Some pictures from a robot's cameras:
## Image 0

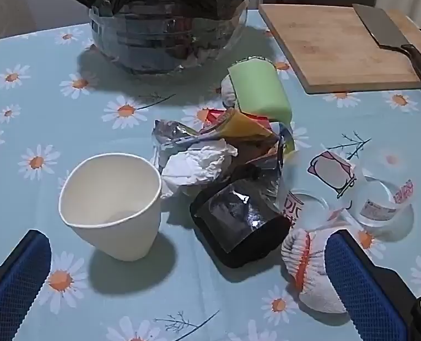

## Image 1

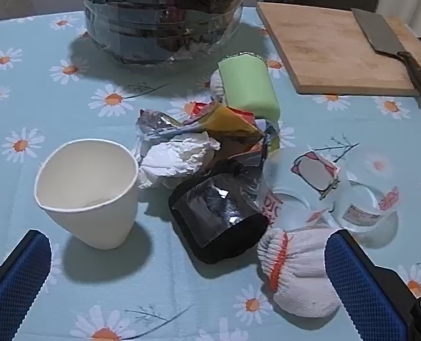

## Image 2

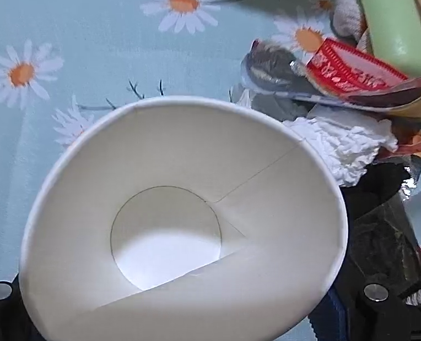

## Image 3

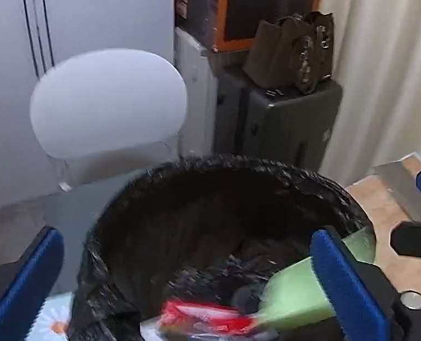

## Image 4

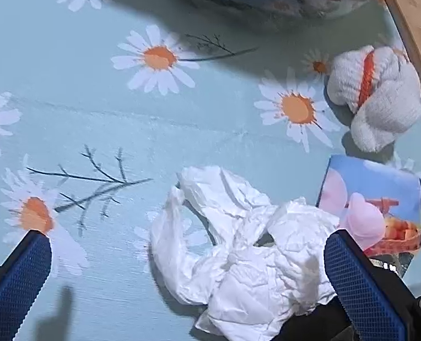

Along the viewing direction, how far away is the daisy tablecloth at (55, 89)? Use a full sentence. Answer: Along the camera's viewing axis, the daisy tablecloth at (55, 89) is 19.9 cm out.
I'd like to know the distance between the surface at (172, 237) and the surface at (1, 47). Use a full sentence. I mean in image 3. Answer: A string stretched from the surface at (172, 237) to the surface at (1, 47) would measure 95.4 cm.
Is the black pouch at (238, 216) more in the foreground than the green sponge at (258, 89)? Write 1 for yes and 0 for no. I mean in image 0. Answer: 1
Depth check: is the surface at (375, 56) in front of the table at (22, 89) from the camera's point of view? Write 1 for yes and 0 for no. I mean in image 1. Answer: 0
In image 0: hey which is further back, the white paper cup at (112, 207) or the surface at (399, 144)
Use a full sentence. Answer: Between the white paper cup at (112, 207) and the surface at (399, 144), the more distant from the lens is the surface at (399, 144).
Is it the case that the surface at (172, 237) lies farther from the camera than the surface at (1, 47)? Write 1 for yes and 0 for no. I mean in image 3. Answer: 0
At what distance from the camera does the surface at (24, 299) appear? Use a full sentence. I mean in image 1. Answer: The estimated depth of the surface at (24, 299) from the camera is 8.4 cm.
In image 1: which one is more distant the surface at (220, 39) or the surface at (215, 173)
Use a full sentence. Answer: Of the surface at (220, 39) and the surface at (215, 173), the one farther from the camera is the surface at (220, 39).
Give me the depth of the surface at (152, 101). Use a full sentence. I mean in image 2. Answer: The photo places the surface at (152, 101) at a depth of 8.2 cm.
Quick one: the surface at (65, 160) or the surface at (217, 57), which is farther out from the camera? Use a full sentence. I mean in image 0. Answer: Between the surface at (65, 160) and the surface at (217, 57), the one that lies farther from the camera is the surface at (217, 57).
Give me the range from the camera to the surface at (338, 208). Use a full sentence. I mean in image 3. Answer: The surface at (338, 208) lies at roughly 30.6 cm from the camera.
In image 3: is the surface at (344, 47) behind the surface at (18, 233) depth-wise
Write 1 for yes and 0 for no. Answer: 0
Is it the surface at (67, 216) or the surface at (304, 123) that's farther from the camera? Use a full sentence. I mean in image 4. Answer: Checking the surface at (67, 216) against the surface at (304, 123), the farther from the camera turns out to be the surface at (304, 123).
